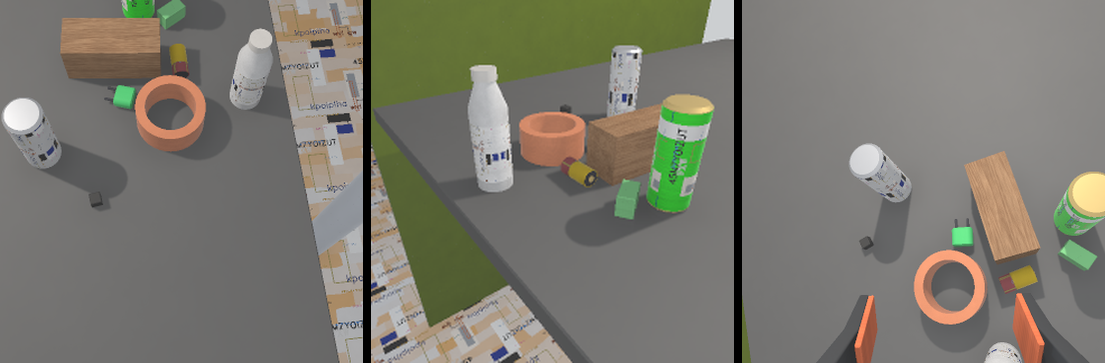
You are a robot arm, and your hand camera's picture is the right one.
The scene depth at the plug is 473mm.
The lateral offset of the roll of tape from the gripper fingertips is 7mm to the left.
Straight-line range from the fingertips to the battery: 325mm.
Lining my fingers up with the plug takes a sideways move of 47mm to the right.
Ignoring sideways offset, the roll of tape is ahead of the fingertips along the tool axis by 266mm.
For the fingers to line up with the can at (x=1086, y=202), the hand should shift 167mm to the right.
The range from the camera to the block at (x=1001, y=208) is 413mm.
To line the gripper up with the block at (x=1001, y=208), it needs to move 95mm to the right.
